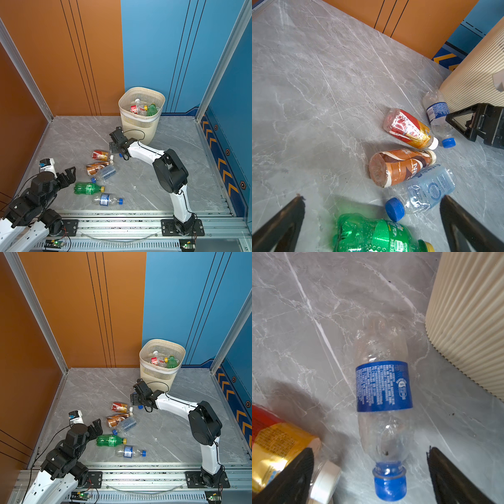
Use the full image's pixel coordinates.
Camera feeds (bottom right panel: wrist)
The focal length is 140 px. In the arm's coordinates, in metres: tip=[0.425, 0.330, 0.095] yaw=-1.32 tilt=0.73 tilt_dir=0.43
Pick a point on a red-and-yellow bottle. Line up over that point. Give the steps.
Red-and-yellow bottle: at (256, 443)
Where the gripper would land: (374, 445)
Gap right in the image ≈ -0.105 m
Gap up in the image ≈ 0.001 m
Image right, in the arm's axes = (cos(yaw), sin(yaw)) = (cos(-1.32), sin(-1.32)) = (0.248, -0.969)
Image up, in the arm's axes = (-sin(yaw), cos(yaw)) = (0.969, 0.248)
Move = gap right × image right + gap up × image up = -0.105 × (0.248, -0.969) + 0.001 × (0.969, 0.248) = (-0.025, 0.102) m
Goal = tip + move = (0.425, 0.330) + (-0.025, 0.102) = (0.400, 0.432) m
Length of the move = √((-0.025)² + 0.102²) = 0.105 m
Lined up before the move (within 0.02 m)? 0.105 ≥ 0.02, so no
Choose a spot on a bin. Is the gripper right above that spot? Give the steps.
Bin: at (501, 328)
Where the gripper would land: (374, 445)
Gap right in the image ≈ 0.089 m
Gap up in the image ≈ 0.074 m
Image right, in the arm's axes = (cos(yaw), sin(yaw)) = (cos(-1.32), sin(-1.32)) = (0.248, -0.969)
Image up, in the arm's axes = (-sin(yaw), cos(yaw)) = (0.969, 0.248)
Move = gap right × image right + gap up × image up = 0.089 × (0.248, -0.969) + 0.074 × (0.969, 0.248) = (0.094, -0.068) m
Goal = tip + move = (0.425, 0.330) + (0.094, -0.068) = (0.519, 0.262) m
Length of the move = √(0.094² + (-0.068)²) = 0.116 m
Lined up (within 0.02 m)? 0.116 ≥ 0.02, so no
